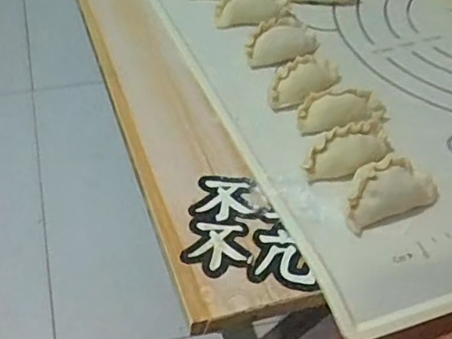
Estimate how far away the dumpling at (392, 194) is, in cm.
33.2
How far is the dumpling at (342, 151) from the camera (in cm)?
35.4
